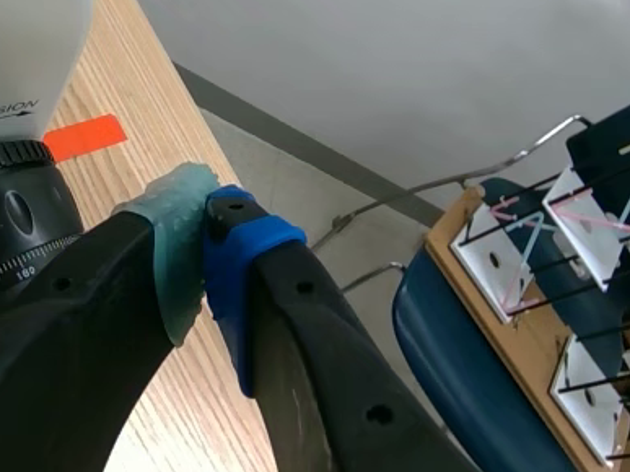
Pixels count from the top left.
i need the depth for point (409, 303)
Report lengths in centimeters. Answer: About 96.2 cm.
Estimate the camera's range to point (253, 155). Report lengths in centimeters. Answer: About 142.2 cm.
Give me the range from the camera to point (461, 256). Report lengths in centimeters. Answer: About 102.8 cm.
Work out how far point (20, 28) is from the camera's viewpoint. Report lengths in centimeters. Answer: About 14.0 cm.
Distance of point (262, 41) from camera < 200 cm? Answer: Yes.
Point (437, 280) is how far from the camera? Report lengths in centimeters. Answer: About 101.5 cm.
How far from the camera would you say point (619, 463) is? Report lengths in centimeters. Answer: About 110.5 cm.
